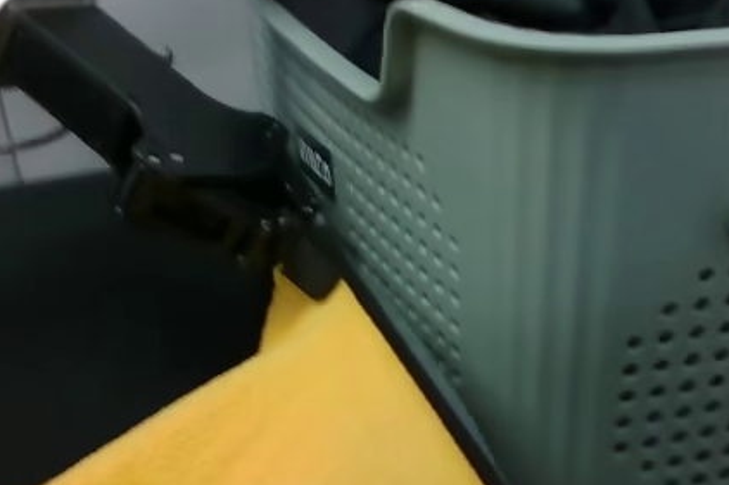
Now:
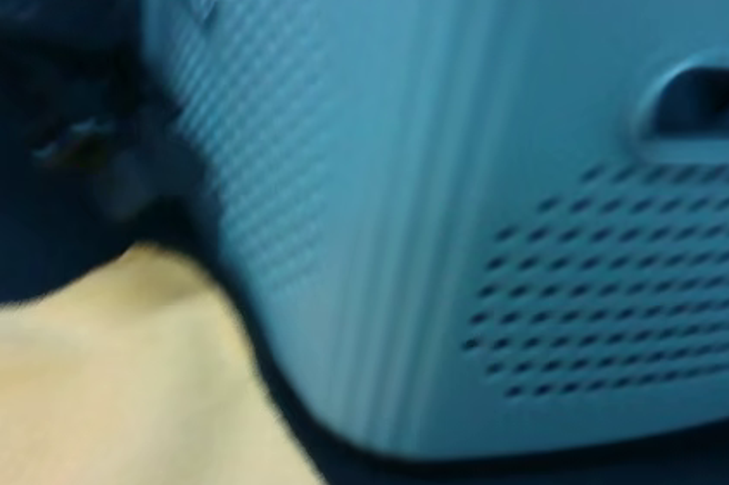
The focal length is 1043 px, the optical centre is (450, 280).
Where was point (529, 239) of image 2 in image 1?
[658, 342]
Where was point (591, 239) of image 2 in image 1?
[719, 332]
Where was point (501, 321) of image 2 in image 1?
[646, 421]
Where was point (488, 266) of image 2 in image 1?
[623, 373]
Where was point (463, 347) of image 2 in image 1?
[614, 450]
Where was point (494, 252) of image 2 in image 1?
[627, 359]
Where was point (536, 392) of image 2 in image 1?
[694, 481]
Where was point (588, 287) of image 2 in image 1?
[725, 376]
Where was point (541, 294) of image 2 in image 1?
[680, 390]
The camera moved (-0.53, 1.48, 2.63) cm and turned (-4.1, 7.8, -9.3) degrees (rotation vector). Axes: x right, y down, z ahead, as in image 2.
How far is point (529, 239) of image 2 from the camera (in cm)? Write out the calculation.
In image 1: (658, 342)
Lens distortion: small
With the camera's turn undone = (658, 342) rotated by (4.1, -7.8, 9.3) degrees = (507, 288)
Disparity in y = 288 - 239 = 49 px
Pixels from centre = 288 - 280 = 8 px
Depth = (focal length * move down - pixels from centre * move ahead) / disparity = (1043 * 1.48 - 8 * 2.63) / 49 = (1543.64 - 21.04) / 49 = 1522.6 / 49 = 31.1 cm
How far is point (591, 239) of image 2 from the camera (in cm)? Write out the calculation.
In image 1: (719, 332)
Lens distortion: small
With the camera's turn undone = (719, 332) rotated by (4.1, -7.8, 9.3) degrees = (566, 287)
Disparity in y = 287 - 239 = 48 px
Pixels from centre = 287 - 280 = 7 px
Depth = (focal length * move down - pixels from centre * move ahead) / disparity = (1043 * 1.48 - 7 * 2.63) / 48 = (1543.64 - 18.41) / 48 = 1525.23 / 48 = 31.8 cm
